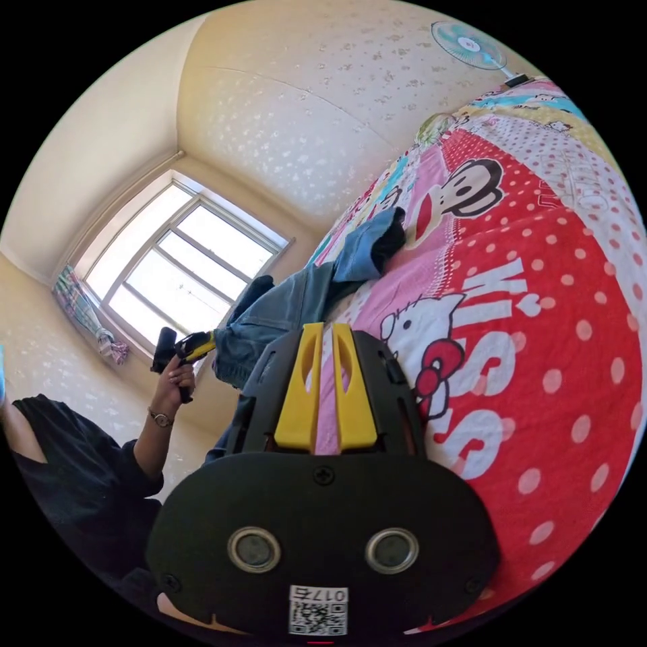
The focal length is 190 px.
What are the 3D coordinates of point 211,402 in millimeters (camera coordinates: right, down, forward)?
(-1017, 666, 1489)

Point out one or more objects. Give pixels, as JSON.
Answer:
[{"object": "turned-up cuff", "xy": [371, 246]}]

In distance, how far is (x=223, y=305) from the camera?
180.0 centimetres

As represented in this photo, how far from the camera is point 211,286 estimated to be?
174.3 cm

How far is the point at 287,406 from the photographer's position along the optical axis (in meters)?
0.070

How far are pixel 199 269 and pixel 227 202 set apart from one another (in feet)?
2.758

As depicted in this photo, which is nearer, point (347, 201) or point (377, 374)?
point (377, 374)

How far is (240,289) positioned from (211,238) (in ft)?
2.383

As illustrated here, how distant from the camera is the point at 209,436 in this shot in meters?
1.382

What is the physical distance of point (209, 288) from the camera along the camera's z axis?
173.0cm

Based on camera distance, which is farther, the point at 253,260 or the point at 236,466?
the point at 253,260

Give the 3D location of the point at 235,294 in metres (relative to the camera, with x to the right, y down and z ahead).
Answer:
(-0.927, -0.377, 1.867)

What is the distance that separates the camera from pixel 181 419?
1300 mm

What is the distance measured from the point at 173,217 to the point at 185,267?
71.9cm

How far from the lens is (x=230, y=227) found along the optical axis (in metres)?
1.894

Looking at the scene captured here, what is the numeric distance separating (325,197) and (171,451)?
239.6 centimetres

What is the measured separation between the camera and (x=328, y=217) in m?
1.754

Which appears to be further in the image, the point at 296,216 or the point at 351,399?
the point at 296,216
